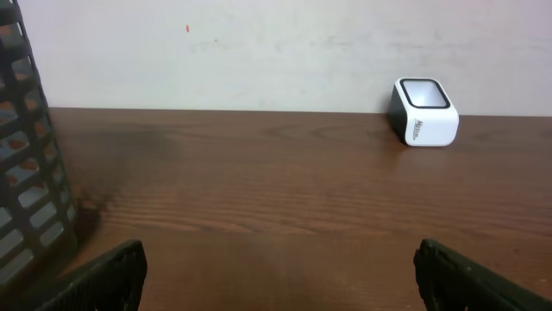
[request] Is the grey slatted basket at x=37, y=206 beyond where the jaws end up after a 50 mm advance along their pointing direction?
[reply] yes
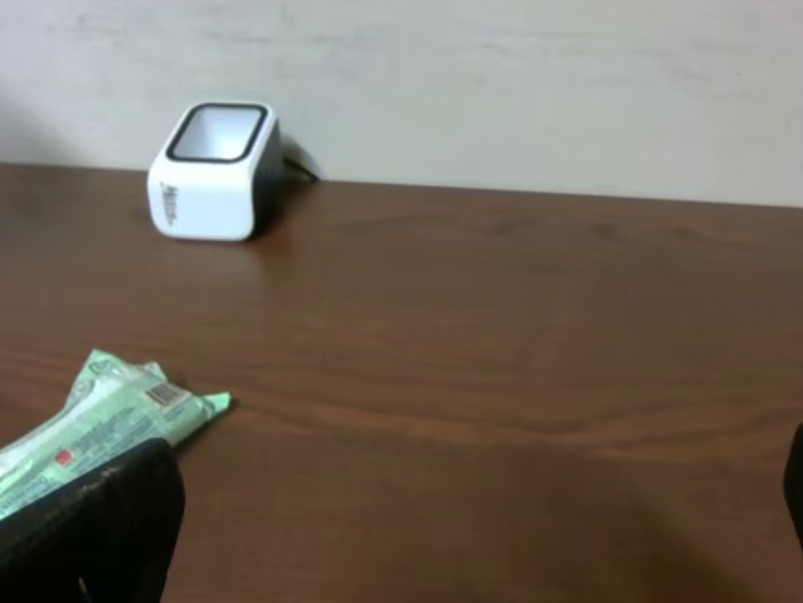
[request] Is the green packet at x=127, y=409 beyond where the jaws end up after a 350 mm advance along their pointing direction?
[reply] no
